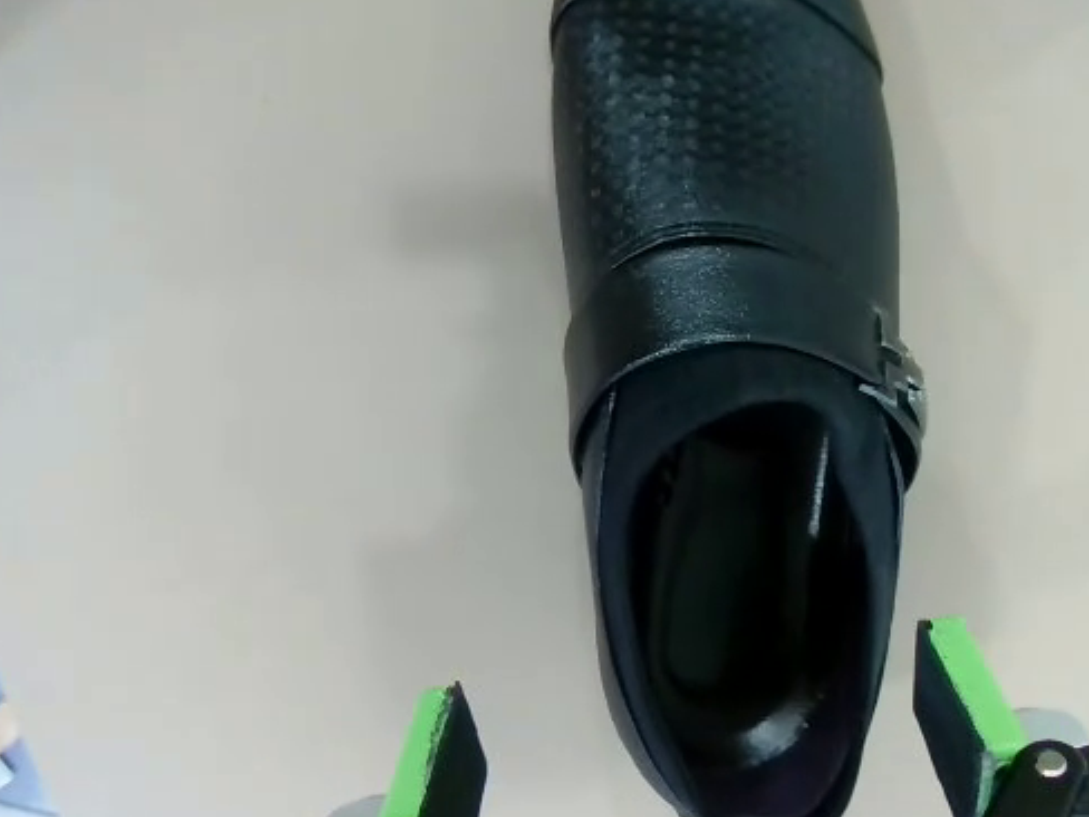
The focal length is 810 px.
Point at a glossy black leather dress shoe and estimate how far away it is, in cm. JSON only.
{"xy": [748, 398], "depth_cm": 13.9}
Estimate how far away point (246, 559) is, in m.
0.258
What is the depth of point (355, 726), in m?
0.278
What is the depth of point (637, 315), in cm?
15.0
